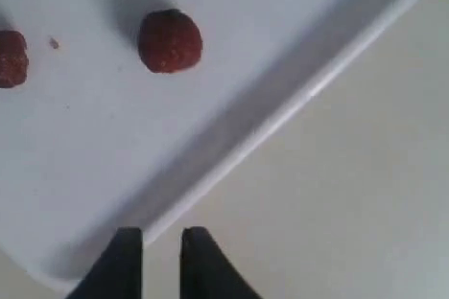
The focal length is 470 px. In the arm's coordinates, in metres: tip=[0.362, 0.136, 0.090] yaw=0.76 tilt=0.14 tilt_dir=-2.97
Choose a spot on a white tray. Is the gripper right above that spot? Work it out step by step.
White tray: pixel (103, 145)
Going straight down, the gripper lands at: (182, 137)
Gap right in the picture ≈ -0.039 m
Gap up in the picture ≈ -0.006 m
Picture right, in the arm's axes = (cos(yaw), sin(yaw)) = (cos(0.76), sin(0.76)) = (0.725, 0.689)
Picture up, in the arm's axes = (-sin(yaw), cos(yaw)) = (-0.689, 0.725)
Move = gap right · picture right + gap up · picture up = -0.039 · (0.725, 0.689) + (-0.006) · (-0.689, 0.725) = (-0.024, -0.031) m
Goal = tip + move = (0.362, 0.136) + (-0.024, -0.031) = (0.338, 0.105) m
Distance to move = √((-0.024)² + (-0.031)²) = 0.039 m
Lined up (within 0.02 m)? 0.039 ≥ 0.02, so no
